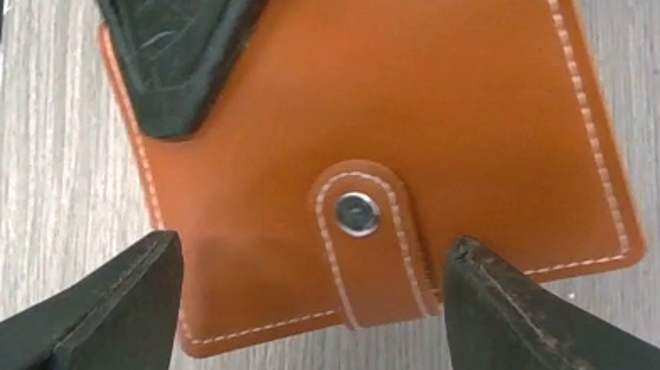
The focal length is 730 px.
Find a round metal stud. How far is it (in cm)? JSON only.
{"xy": [357, 212], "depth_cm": 14.8}
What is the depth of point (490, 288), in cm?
11.2
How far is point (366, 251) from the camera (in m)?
0.150
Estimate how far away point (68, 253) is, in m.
0.275
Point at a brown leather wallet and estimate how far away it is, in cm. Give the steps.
Location: (406, 130)
Opposite edges: (144, 181), (591, 62)
Apparent span = sqrt((591 - 144)^2 + (181 - 62)^2) = 463 px
Real span ≈ 10.0 cm
Depth = focal length * real span / apparent span = 730 * 10.0 / 463 = 15.8 cm
